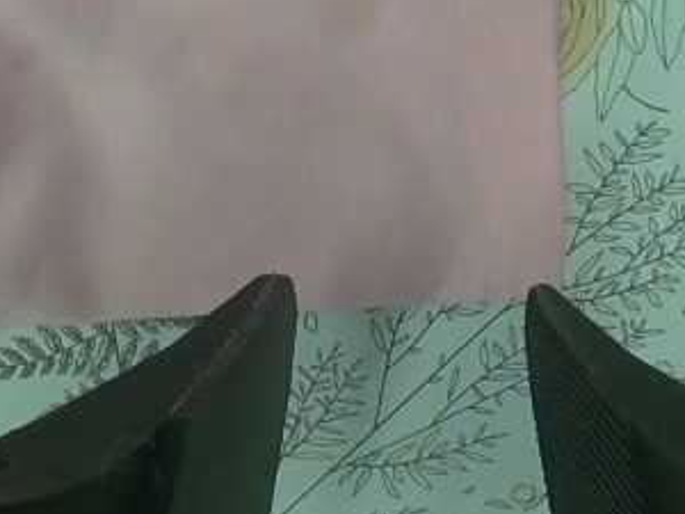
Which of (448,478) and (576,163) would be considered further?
(448,478)

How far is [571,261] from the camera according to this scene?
0.198 m

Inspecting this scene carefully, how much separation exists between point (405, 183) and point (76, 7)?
7.3 cm

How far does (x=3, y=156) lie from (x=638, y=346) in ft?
0.474

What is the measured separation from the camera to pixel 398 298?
0.199 m

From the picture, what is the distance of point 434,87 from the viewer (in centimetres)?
17.8

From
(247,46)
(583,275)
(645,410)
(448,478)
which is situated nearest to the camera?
(645,410)

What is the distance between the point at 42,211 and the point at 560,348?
0.381ft

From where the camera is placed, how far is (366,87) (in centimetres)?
17.7

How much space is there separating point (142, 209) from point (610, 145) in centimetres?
9.9

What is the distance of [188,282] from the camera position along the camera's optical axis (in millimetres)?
193

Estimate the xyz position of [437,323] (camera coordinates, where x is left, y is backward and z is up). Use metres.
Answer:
(-0.021, -0.202, -0.015)

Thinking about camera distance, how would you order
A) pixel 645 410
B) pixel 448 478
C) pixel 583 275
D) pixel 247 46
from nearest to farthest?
1. pixel 645 410
2. pixel 247 46
3. pixel 583 275
4. pixel 448 478

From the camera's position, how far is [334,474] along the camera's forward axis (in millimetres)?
218

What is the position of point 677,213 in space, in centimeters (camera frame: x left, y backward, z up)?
(-7.4, -19.4, 1.0)

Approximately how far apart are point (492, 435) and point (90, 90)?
121 millimetres

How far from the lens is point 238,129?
179mm

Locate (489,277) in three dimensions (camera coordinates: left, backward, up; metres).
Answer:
(-0.033, -0.197, -0.004)

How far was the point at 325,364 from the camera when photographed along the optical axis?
20.5 cm

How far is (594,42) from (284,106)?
0.064m

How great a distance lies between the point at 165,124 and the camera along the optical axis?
0.584 ft

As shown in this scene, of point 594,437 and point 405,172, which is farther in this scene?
point 405,172

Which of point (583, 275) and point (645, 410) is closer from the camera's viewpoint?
point (645, 410)
